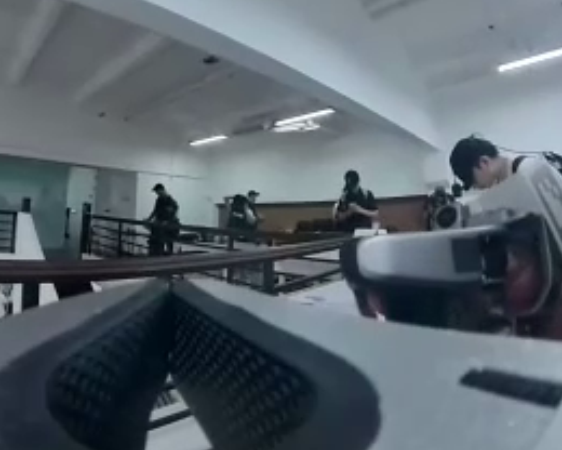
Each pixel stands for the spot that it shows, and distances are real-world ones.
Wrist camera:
* **the spot at pixel [422, 117]–the spot at pixel [111, 120] distance:** 5.87 m
* **the spot at pixel [106, 159]–the spot at pixel [314, 89] distance:** 5.38 m
* **the spot at pixel [273, 1]–the spot at pixel [145, 195] distance:** 5.49 m
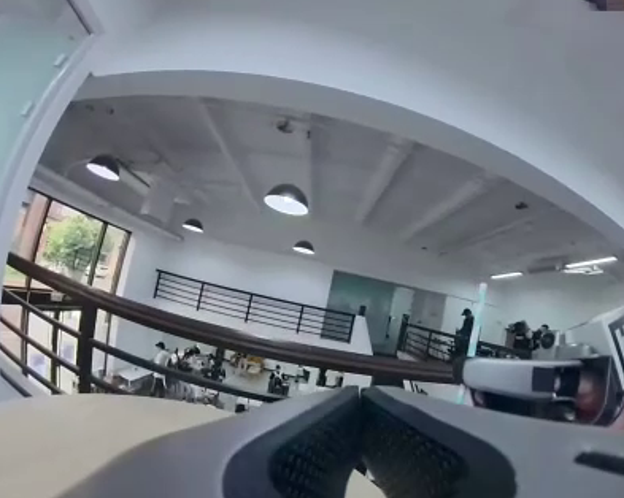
* **the spot at pixel [343, 275]–the spot at pixel [416, 265] distance:** 2.13 m
* **the spot at pixel [564, 289]–the spot at pixel [518, 291] distance:** 1.38 m
* **the spot at pixel [162, 173]–the spot at pixel [285, 81] distance:** 4.79 m
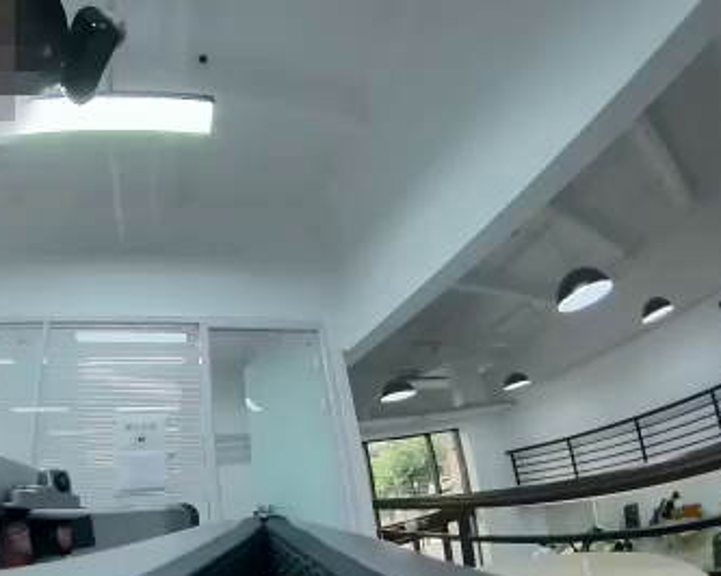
* **the spot at pixel [464, 496]–the spot at pixel [118, 332] distance:** 2.27 m
* **the spot at pixel [310, 256]–the spot at pixel [377, 412] distance:** 3.20 m
* **the spot at pixel [379, 347]–the spot at pixel [245, 464] distance:** 3.77 m
